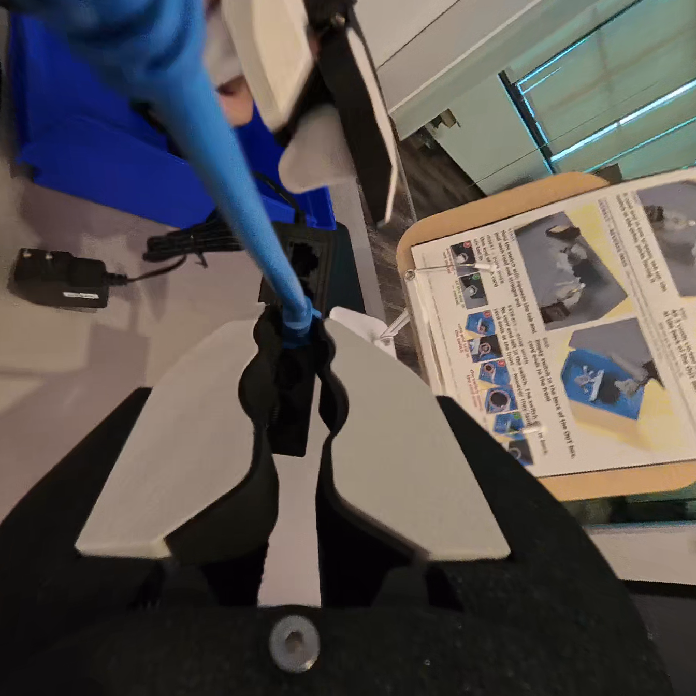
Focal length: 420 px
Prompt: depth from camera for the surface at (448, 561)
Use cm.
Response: 6.4 cm

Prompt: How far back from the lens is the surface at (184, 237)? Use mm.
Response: 298 mm

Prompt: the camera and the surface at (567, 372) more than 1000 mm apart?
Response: No

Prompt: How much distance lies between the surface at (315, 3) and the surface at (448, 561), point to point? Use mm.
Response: 220 mm

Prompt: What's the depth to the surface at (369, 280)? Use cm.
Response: 73.0 cm

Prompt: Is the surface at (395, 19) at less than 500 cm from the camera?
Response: Yes

